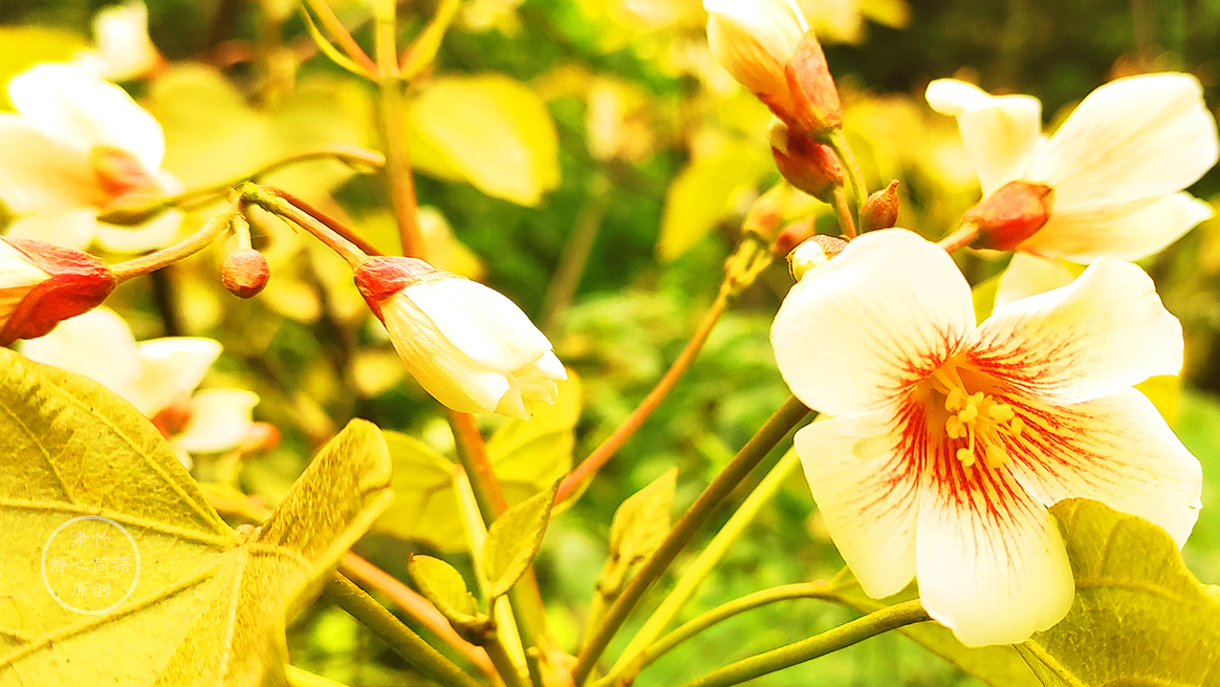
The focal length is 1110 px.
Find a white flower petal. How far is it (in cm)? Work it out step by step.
Location: (871, 322)
Edge pixels: (787, 381), (955, 264)
Size in the image = sqrt((955 - 787)^2 + (381 - 264)^2) = 205 px
Real size ≈ 2.2 cm
Distance from the camera = focal length * real size / size in the image = 1110 * 2.2 / 205 = 11.9 cm
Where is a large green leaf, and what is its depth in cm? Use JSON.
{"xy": [1139, 647], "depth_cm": 12.0}
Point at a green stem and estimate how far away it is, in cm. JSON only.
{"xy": [754, 671], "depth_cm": 14.6}
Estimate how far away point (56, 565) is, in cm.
11.8
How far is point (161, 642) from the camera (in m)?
0.118
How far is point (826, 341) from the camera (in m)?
0.120
